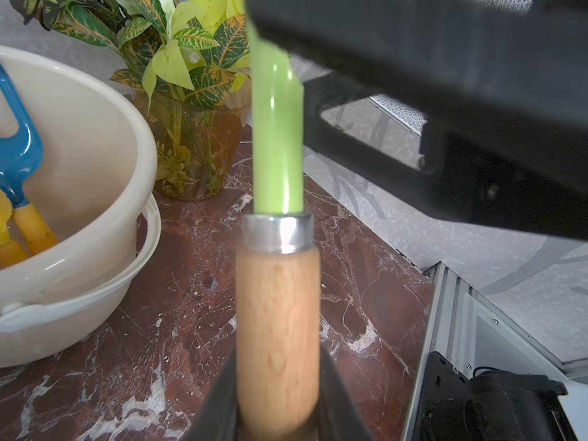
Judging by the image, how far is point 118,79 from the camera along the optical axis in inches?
8.89

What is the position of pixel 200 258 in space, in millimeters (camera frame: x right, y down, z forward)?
(-136, 51, 348)

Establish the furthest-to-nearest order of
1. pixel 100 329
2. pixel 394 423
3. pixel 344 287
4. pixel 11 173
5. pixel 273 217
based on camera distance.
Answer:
pixel 344 287 → pixel 394 423 → pixel 100 329 → pixel 11 173 → pixel 273 217

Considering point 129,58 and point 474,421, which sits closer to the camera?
point 129,58

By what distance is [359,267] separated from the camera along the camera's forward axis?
469mm

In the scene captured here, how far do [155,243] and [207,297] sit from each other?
135mm

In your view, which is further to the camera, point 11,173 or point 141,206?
point 11,173

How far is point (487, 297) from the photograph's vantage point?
567 mm

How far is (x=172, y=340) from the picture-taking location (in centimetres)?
27.7

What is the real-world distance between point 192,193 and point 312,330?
1.231 ft

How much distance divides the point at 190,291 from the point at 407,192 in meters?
0.301

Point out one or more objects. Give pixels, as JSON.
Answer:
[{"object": "wooden handle", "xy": [277, 324]}]

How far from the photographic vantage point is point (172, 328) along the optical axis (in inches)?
11.18

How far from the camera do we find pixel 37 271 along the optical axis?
113mm

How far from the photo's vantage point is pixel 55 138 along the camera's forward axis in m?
0.231

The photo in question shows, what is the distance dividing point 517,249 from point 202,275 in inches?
22.63

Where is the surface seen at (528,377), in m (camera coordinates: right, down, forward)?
(0.228, 0.144, 0.258)

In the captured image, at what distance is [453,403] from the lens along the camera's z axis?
0.319m
